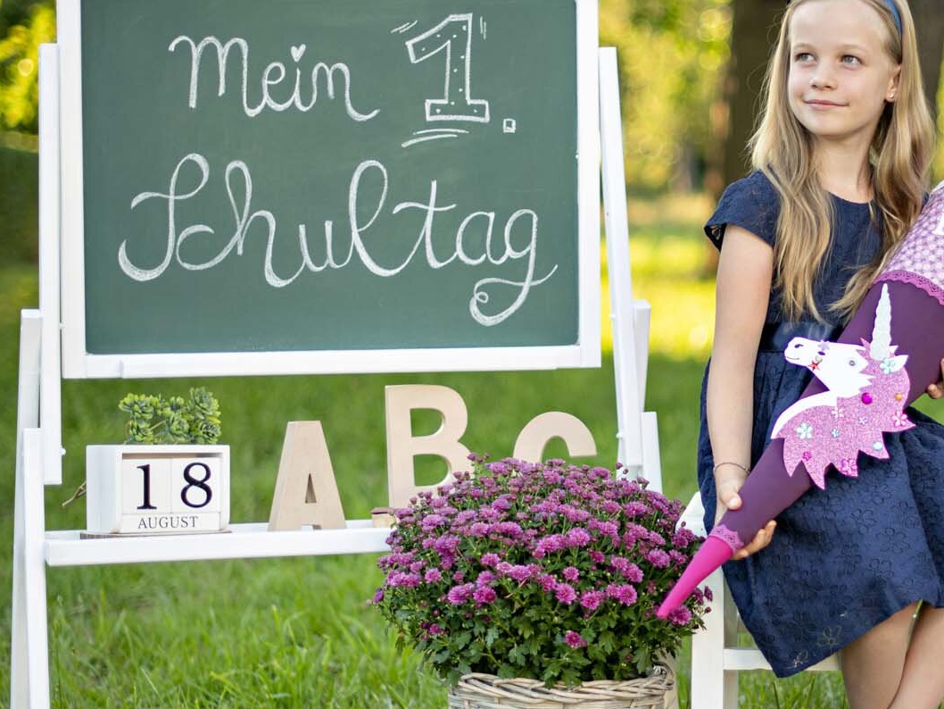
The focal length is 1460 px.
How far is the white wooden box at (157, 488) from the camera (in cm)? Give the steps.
Endpoints: (86, 488), (230, 488)
True size ≈ 24.9 cm
Size in the image = 230 − 86 = 144 px
Distance from the camera = focal length × true size / size in the image = 1460 × 24.9 / 144 = 252.5 cm
